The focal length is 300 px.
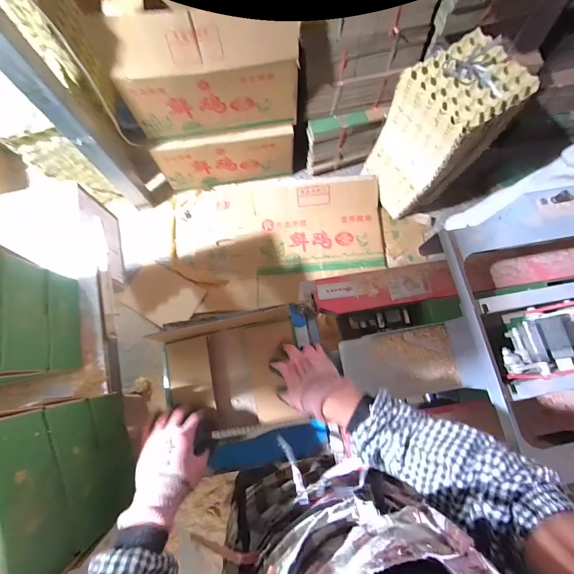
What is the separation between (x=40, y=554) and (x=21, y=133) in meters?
1.347

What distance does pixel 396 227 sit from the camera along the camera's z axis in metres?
1.491

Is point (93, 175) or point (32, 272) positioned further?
point (93, 175)

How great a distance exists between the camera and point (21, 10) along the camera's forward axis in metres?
1.124

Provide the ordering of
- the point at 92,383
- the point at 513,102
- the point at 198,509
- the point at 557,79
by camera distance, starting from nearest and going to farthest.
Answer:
the point at 92,383, the point at 513,102, the point at 198,509, the point at 557,79

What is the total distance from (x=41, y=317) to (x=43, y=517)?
0.312 m

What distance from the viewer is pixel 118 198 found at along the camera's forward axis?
1.512 m

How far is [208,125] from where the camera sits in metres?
1.196

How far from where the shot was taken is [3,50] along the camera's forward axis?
766 millimetres

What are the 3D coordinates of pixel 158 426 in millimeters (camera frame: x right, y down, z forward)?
(-196, 213, 457)

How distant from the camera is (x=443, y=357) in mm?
551

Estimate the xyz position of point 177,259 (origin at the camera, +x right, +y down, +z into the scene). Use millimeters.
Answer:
(-527, -131, 1444)

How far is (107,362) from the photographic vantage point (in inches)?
24.13

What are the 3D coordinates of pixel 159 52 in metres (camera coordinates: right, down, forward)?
(-0.388, -0.711, 0.908)

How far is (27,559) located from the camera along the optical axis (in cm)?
31.8

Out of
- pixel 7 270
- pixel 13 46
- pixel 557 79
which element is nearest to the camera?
pixel 7 270

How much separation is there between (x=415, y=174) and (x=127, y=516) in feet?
4.369

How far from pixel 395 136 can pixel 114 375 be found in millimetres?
1237

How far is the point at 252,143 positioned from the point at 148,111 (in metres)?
0.424

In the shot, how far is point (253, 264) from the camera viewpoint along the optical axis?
140.0 cm

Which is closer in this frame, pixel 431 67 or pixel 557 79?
pixel 431 67

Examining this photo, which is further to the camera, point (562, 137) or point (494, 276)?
point (562, 137)

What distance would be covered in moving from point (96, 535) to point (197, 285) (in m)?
1.052
